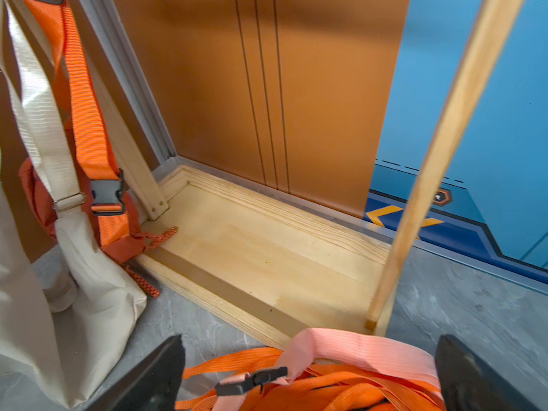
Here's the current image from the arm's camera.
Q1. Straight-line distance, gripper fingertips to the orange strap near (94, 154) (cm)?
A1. 39.8 cm

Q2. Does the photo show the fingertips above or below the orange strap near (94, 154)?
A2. below

